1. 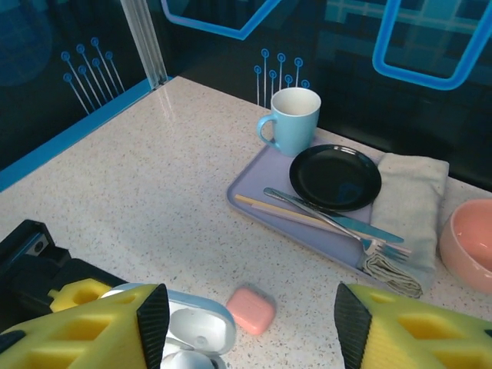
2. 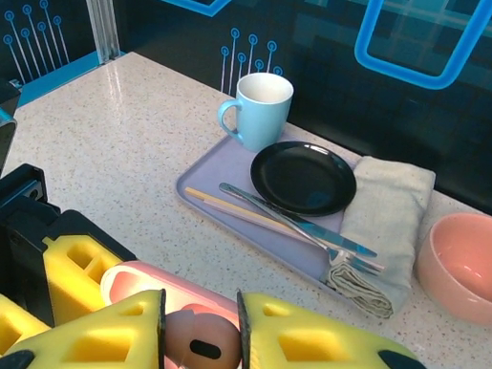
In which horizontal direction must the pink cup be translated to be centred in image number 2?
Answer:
left
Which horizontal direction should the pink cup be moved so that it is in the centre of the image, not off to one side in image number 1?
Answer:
left
